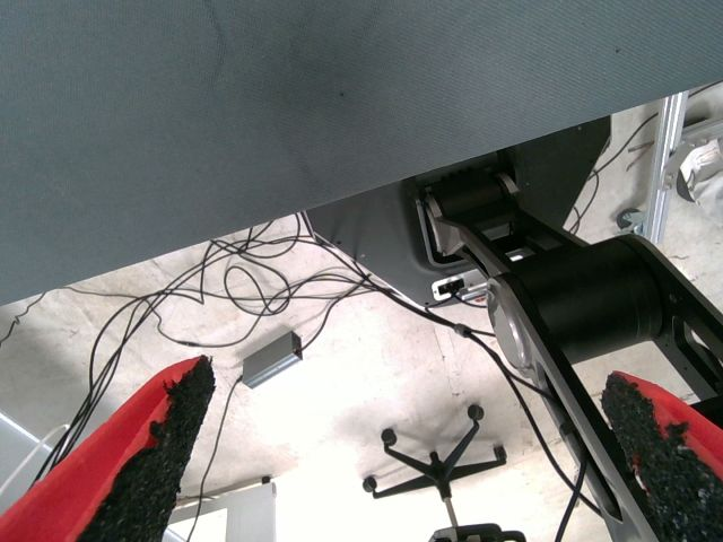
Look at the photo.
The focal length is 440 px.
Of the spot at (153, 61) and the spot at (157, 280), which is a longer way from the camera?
the spot at (157, 280)
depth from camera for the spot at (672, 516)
7.5 centimeters
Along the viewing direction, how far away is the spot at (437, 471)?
198.8 centimeters
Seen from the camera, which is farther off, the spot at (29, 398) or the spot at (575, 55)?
the spot at (29, 398)
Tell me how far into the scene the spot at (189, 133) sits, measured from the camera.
15.9 centimeters
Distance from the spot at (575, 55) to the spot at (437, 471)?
207.9 centimeters
